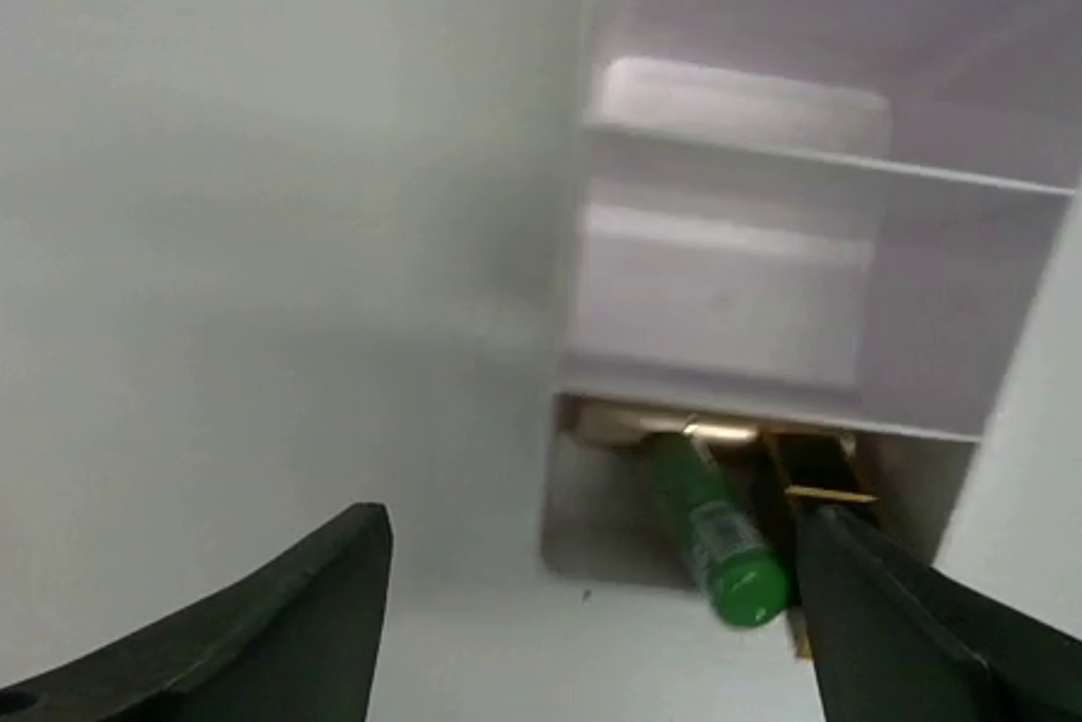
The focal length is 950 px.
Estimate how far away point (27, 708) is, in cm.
7.2
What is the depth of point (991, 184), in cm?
17.8
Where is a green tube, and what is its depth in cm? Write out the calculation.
Location: (711, 532)
Edges: (682, 551), (743, 511)
Span in pixels = sqrt((743 - 682)**2 + (551 - 511)**2) = 73 px
Real span ~ 1.5 cm
Depth = focal length * real span / span in pixels = 950 * 1.5 / 73 = 19.5 cm
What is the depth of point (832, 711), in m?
0.130
